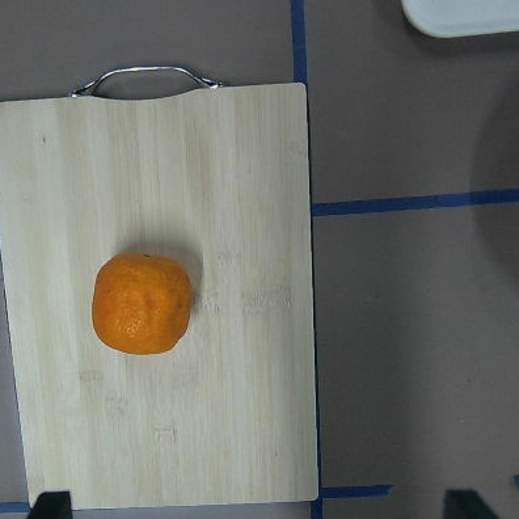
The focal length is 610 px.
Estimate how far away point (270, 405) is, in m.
0.491
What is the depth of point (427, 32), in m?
0.434
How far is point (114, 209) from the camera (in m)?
0.466
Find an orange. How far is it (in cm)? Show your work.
Position in the image: (143, 304)
Edge pixels: (137, 354), (148, 255)
Apparent size = sqrt((148 - 137)^2 + (354 - 255)^2) = 100 px
True size: about 7.1 cm
Depth = focal length * true size / apparent size = 610 * 7.1 / 100 = 43.3 cm
